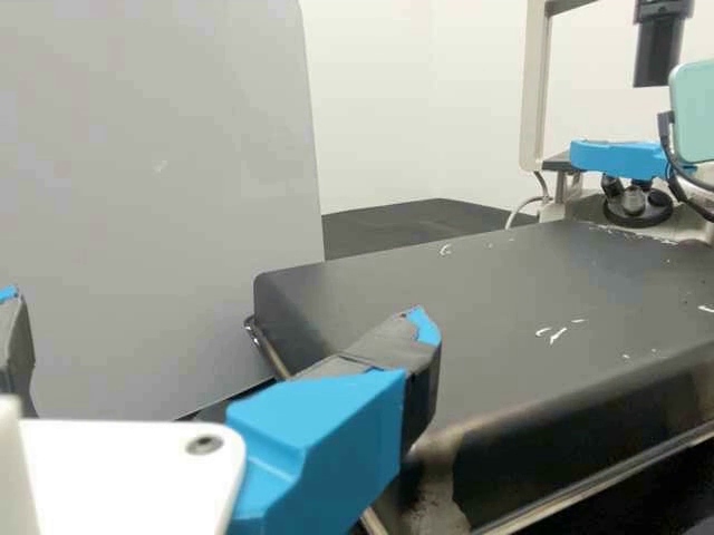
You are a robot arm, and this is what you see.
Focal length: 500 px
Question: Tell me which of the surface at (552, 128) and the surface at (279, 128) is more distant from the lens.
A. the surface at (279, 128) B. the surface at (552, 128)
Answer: B

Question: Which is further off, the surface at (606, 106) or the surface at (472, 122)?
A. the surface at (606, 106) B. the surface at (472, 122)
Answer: B

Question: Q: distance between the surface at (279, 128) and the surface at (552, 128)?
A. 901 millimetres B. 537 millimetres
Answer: A

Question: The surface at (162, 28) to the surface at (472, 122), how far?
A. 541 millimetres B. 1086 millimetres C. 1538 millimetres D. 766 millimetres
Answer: B

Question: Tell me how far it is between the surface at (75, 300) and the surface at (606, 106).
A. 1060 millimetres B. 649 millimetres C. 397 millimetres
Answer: A

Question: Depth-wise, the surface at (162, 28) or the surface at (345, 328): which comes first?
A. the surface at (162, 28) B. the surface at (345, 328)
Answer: B

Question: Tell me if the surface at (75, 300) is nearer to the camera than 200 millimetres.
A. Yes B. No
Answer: B

